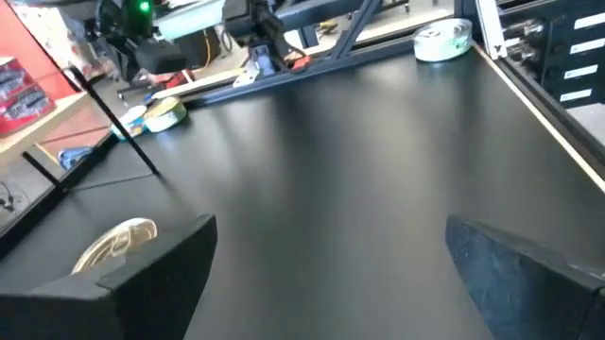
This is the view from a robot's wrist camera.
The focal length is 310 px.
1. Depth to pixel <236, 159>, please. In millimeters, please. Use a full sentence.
The camera is separated from pixel <236, 159> by 432 mm.
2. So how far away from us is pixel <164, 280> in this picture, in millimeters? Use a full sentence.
The range from the camera to pixel <164, 280> is 74 mm.
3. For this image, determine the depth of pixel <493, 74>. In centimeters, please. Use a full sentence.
Seen from the camera, pixel <493, 74> lies at a depth of 38.9 cm.
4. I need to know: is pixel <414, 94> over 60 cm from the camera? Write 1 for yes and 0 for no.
0
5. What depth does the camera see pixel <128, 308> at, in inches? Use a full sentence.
The distance from the camera to pixel <128, 308> is 2.4 in.
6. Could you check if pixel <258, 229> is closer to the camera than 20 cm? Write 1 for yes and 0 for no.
0
